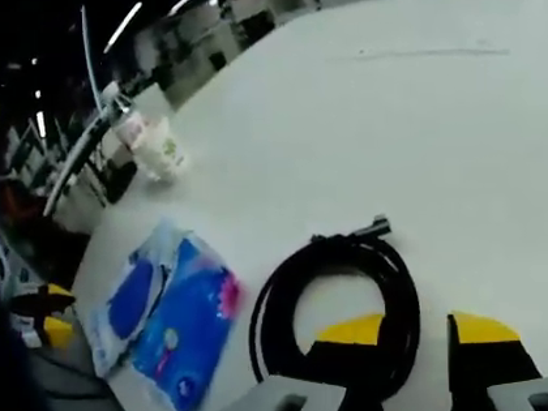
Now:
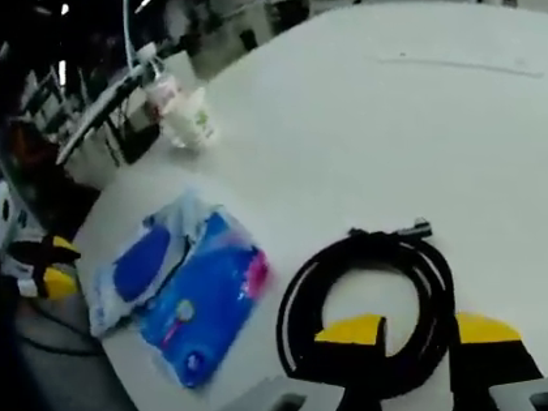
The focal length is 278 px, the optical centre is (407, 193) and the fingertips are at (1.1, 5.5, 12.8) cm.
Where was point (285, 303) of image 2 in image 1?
[256, 319]
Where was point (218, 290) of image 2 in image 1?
[197, 314]
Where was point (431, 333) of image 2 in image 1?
[411, 332]
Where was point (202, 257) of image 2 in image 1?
[179, 284]
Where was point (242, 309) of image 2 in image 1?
[220, 331]
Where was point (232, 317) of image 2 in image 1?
[213, 340]
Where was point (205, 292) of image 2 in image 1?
[186, 319]
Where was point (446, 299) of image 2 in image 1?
[409, 296]
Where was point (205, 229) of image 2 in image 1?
[178, 257]
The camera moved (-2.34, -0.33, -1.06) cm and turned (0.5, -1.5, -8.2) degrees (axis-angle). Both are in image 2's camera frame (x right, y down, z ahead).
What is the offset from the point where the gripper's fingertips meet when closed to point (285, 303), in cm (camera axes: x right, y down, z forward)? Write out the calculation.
Same point in image 1: (256, 319)
Lens distortion: too large to triangulate
Depth: about 15.7 cm
Right of the camera: about -7.9 cm
Down from the camera: about 7.1 cm
From the fingertips = (right, down, depth) - fingertips = (-7.9, 7.1, 15.7) - (1.1, 5.5, 12.8) = (-9.0, 1.6, 2.9) cm
Between the fingers? no
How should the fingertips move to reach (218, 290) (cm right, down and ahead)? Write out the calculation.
Same point in image 1: (197, 314)
Lens distortion: too large to triangulate
Depth: about 16.0 cm
Right of the camera: about -13.9 cm
Down from the camera: about 7.1 cm
From the fingertips = (right, down, depth) - fingertips = (-13.9, 7.1, 16.0) - (1.1, 5.5, 12.8) = (-15.0, 1.6, 3.2) cm
Between the fingers? no
